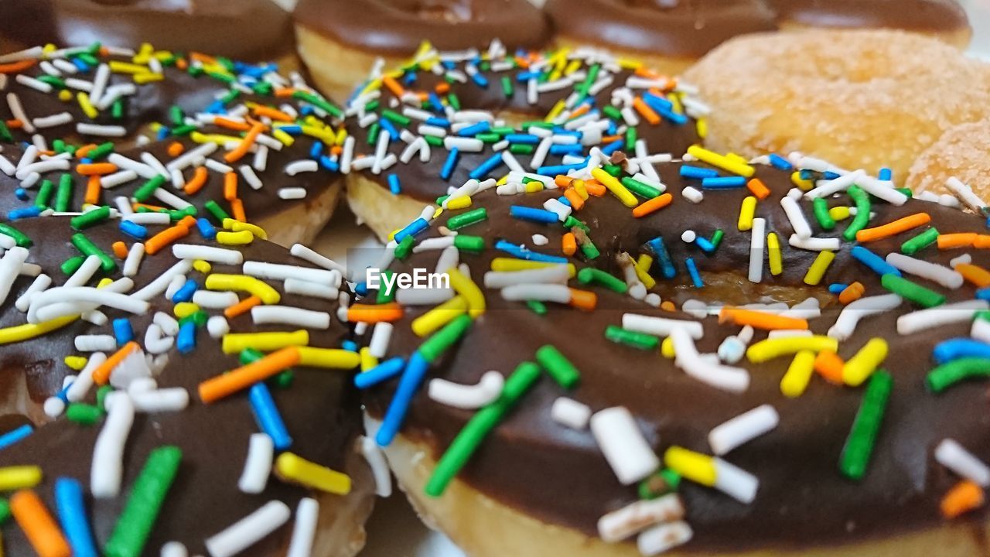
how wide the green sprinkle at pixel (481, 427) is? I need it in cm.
0.2 cm.
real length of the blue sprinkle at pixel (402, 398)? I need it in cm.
1.1 cm.
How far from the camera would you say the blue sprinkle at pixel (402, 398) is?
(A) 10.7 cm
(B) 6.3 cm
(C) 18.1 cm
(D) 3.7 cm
(A)
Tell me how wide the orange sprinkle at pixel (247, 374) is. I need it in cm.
0.2 cm.
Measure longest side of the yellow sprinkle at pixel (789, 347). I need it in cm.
1.0 cm.
